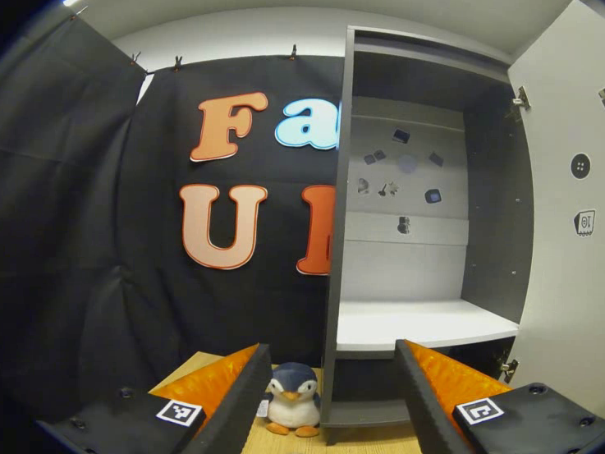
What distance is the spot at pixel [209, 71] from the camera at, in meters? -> ~0.927 m
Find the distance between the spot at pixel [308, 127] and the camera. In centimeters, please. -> ~85.5 cm
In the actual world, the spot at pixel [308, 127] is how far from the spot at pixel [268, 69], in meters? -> ~0.398 m
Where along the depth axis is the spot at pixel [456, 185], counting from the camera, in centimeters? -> ~61.5 cm
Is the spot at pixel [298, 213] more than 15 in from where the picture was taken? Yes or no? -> yes
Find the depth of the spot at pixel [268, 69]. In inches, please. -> ~35.8 in
